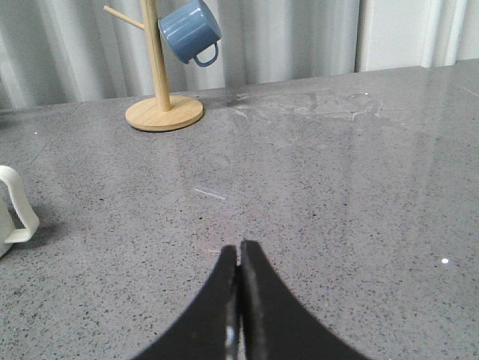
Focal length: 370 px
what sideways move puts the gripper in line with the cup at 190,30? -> 6.5 cm to the left.
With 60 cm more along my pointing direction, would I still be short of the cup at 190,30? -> No.
